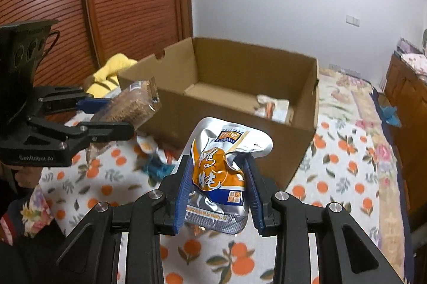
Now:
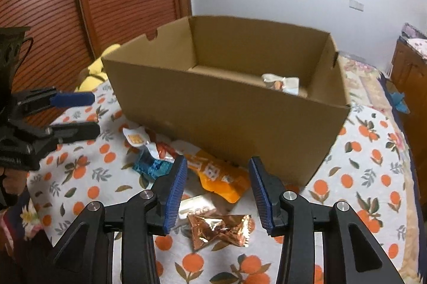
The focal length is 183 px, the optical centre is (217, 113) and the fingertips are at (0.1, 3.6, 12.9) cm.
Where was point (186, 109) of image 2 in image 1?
[191, 125]
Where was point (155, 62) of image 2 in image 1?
[161, 79]
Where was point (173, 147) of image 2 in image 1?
[178, 154]
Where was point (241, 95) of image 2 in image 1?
[235, 120]
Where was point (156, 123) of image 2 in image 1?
[162, 134]
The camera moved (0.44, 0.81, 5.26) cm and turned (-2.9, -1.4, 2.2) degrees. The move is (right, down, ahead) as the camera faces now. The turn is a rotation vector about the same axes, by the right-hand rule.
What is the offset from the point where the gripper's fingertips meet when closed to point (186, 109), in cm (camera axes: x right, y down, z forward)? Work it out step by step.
In image 1: (191, 125)
Lens distortion: small
Corrected for the turn = (191, 125) rotated by (2.9, 1.4, -2.2) degrees = (196, 117)
Shift in x = 196 - 186 = 10 px
Pixels from centre = 196 - 217 = -21 px
Depth = (focal length * move right - pixels from centre * move ahead) / shift = (183 * 0.44 - (-21) * 5.26) / 10 = (80.52 - (-110.46)) / 10 = 190.98 / 10 = 19.1 cm
Right of the camera = (x - centre x) * depth / focal length = (186 - 217) * 19.1 / 183 = -3.2 cm
Down from the camera = (y - centre y) * depth / focal length = (109 - 113) * 19.1 / 183 = -0.4 cm
Offset = (right, down, depth) - fingertips = (-3.2, -0.4, 19.1) - (0.1, 3.6, 12.9) = (-3.3, -4.0, 6.2) cm
Between the fingers? no
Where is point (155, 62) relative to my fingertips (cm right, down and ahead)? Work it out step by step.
In image 1: (161, 79)
Lens distortion: too large to triangulate
Depth ≈ 32.2 cm
Right of the camera ≈ -11.7 cm
Down from the camera ≈ -9.6 cm
Offset = (right, down, depth) - fingertips = (-11.7, -9.6, 32.2) - (0.1, 3.6, 12.9) = (-11.8, -13.2, 19.3) cm
Between the fingers? no
